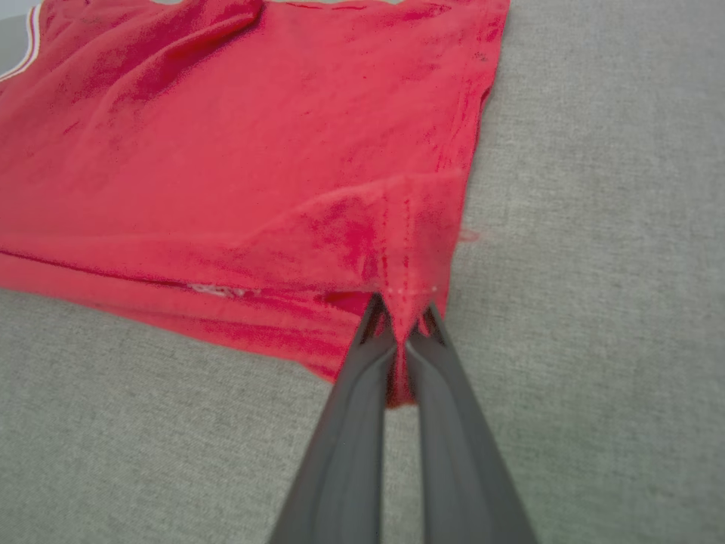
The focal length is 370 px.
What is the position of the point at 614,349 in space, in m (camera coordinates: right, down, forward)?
(0.092, 0.028, 0.127)

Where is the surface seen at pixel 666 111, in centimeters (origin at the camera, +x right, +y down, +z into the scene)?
(15.5, -8.2, 17.1)

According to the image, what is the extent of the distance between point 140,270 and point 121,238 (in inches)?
0.92

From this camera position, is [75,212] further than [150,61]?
No

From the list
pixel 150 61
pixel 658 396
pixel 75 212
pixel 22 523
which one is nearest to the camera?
pixel 658 396

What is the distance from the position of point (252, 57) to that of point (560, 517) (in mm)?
294

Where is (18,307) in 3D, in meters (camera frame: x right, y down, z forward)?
(-0.171, 0.018, 0.194)

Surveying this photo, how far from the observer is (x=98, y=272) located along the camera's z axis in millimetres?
189

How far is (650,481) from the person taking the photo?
11.0 cm

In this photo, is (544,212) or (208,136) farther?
(208,136)

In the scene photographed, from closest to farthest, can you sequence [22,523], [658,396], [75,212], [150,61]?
[658,396]
[22,523]
[75,212]
[150,61]

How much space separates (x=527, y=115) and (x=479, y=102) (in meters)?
0.026

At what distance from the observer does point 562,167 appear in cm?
16.5

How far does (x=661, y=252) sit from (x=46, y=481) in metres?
0.269

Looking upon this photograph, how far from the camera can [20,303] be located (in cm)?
19.5

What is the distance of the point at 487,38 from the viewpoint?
0.701 feet

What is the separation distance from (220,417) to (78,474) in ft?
0.214

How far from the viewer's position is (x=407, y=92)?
0.205m

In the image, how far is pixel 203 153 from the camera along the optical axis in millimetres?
216

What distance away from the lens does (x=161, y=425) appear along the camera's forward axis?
0.503ft

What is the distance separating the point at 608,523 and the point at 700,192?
0.141 m

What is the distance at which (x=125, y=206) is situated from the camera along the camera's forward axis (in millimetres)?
206
